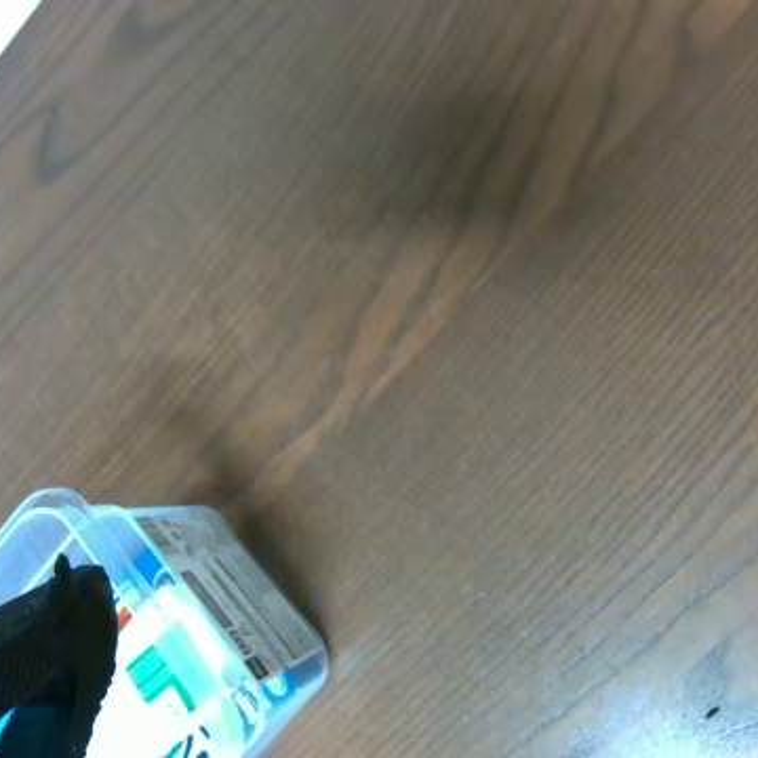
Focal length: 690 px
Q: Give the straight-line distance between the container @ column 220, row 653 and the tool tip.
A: About 8.4 inches straight-line.
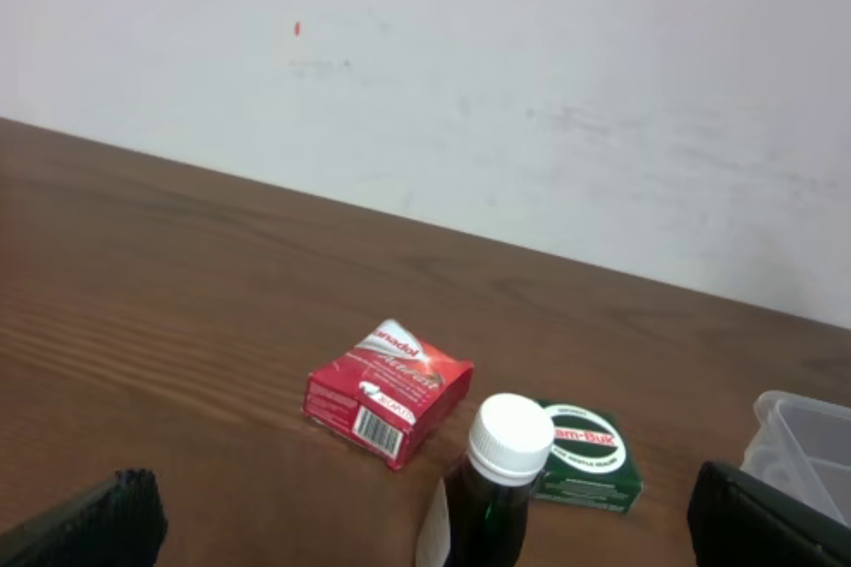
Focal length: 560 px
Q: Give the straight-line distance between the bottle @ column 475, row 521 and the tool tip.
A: About 5.2 inches straight-line.
